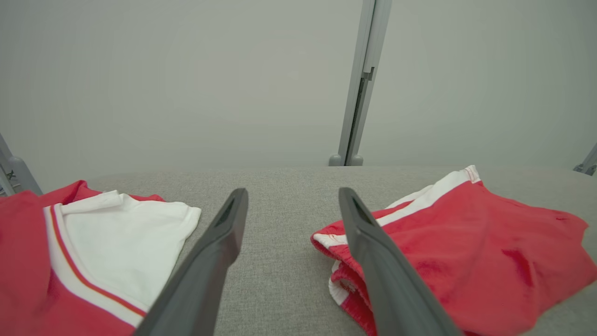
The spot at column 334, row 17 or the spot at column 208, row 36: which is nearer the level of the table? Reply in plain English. The spot at column 208, row 36 is lower.
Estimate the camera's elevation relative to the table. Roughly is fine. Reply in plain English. The camera is at 17 cm.
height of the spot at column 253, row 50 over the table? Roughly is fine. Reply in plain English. Its height is 18 cm.
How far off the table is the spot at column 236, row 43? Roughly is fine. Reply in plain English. Its height is 20 cm.
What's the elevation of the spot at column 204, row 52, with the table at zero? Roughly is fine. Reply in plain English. It's 17 cm up.
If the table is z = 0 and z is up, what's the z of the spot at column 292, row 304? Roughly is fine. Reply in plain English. Its height is 0 cm.
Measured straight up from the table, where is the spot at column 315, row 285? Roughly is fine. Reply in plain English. Its height is 0 cm.
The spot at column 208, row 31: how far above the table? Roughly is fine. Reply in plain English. Its height is 22 cm.
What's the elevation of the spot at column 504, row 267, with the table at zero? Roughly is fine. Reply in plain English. Its height is 2 cm.
